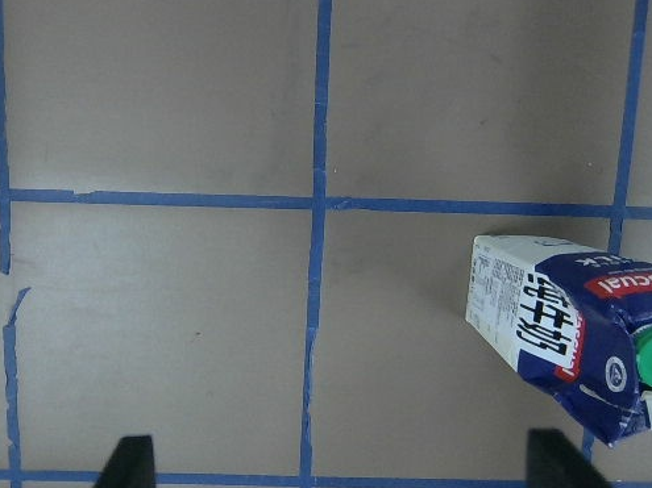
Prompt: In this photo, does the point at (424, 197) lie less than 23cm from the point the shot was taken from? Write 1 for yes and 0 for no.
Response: 0

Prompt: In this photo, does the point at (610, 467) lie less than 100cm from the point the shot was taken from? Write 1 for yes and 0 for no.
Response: 1

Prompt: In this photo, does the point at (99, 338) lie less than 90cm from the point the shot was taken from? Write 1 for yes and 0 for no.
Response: 1

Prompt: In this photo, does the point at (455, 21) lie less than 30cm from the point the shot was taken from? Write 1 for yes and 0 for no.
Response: 0

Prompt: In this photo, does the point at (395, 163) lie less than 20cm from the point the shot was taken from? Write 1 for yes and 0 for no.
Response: 0

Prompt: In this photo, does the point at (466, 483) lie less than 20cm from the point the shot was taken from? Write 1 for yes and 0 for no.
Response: 0

